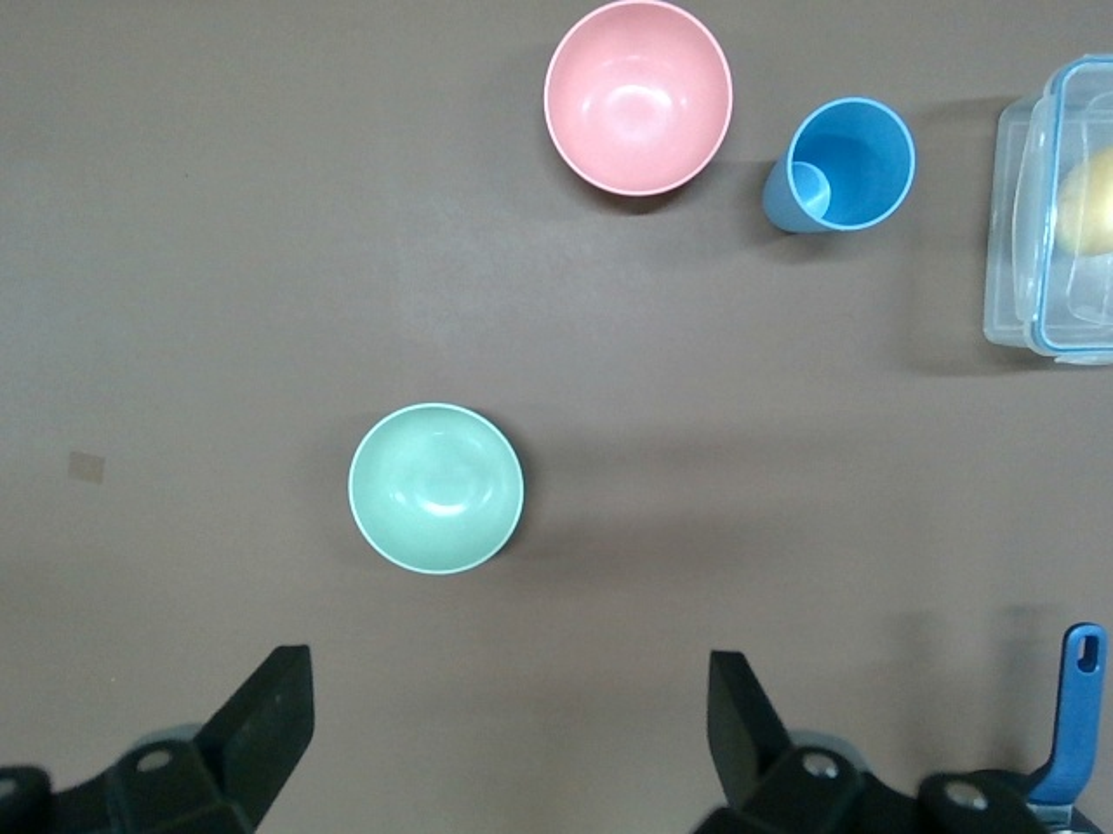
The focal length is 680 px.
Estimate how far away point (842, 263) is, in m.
0.545
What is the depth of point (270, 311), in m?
0.554
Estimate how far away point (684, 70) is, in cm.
49.9
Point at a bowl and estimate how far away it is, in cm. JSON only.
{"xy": [639, 91], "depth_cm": 51.5}
